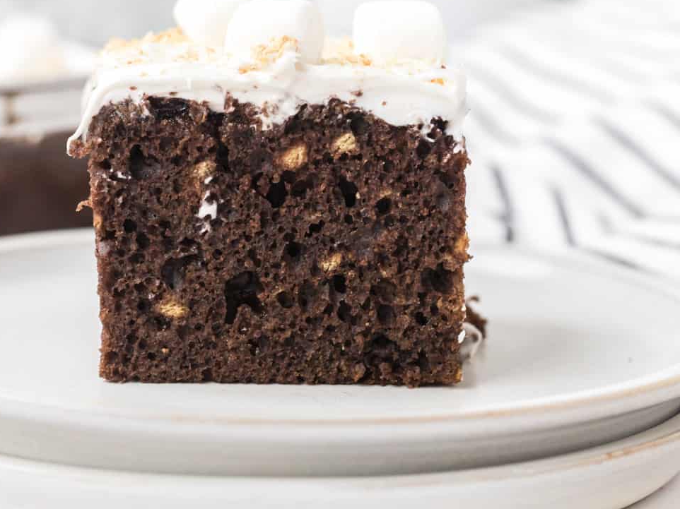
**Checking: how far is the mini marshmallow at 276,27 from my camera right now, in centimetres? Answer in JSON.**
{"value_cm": 27.8}

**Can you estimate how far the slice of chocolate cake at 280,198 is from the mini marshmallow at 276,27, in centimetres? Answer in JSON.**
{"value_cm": 2.5}

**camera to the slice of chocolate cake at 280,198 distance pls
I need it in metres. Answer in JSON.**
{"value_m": 0.279}

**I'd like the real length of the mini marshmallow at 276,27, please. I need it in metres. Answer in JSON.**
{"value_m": 0.014}

